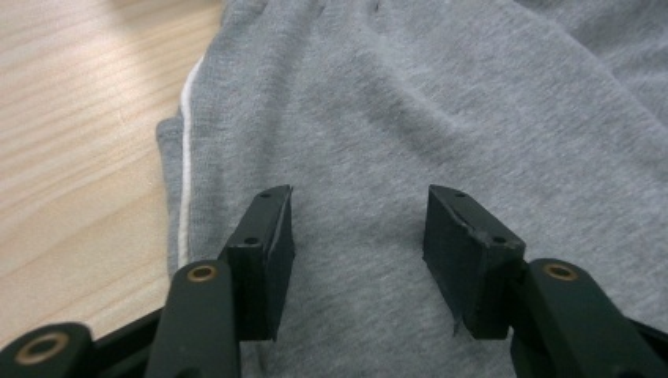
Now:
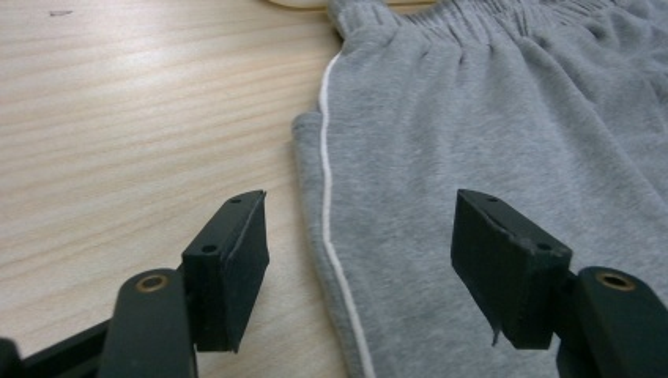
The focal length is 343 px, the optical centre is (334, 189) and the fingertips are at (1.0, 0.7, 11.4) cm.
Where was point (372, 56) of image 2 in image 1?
[244, 26]
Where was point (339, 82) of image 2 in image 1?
[207, 69]
